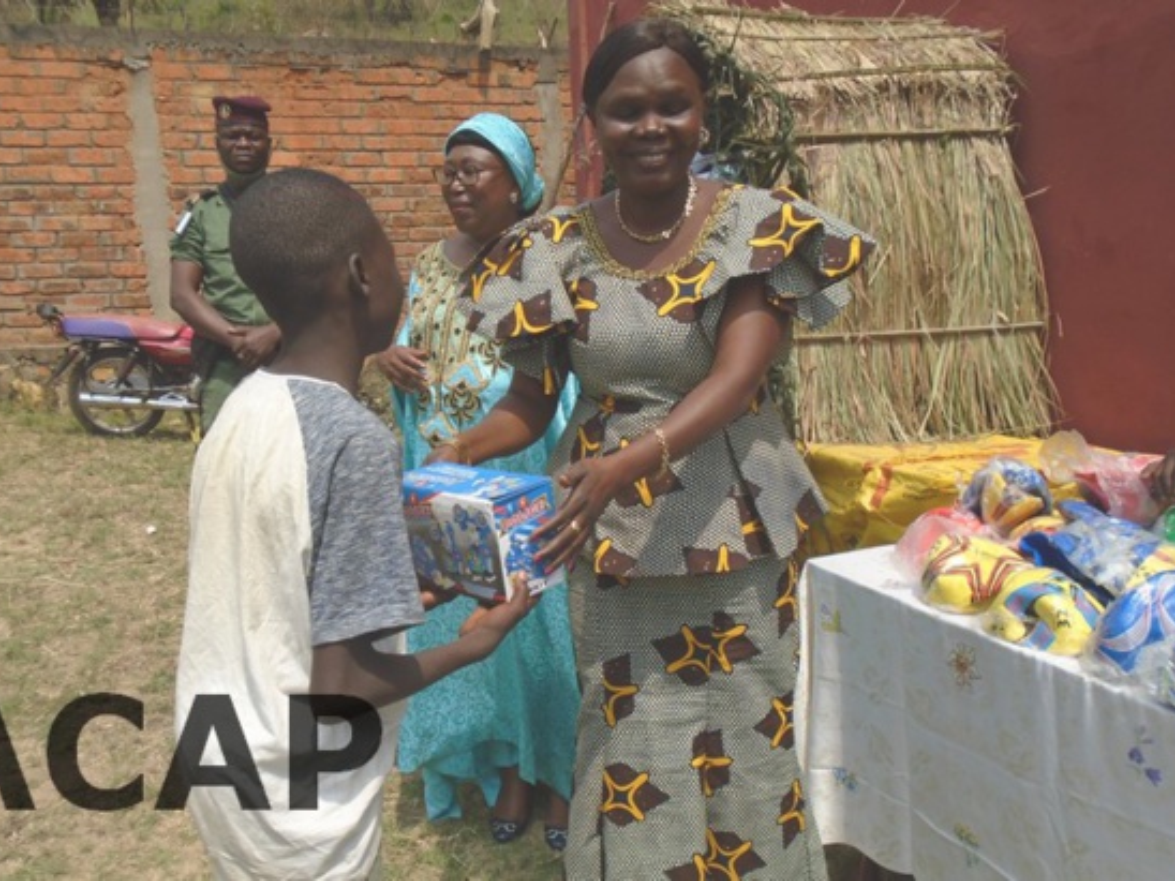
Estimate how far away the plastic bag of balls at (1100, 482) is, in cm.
229.5
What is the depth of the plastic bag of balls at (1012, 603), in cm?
192.6
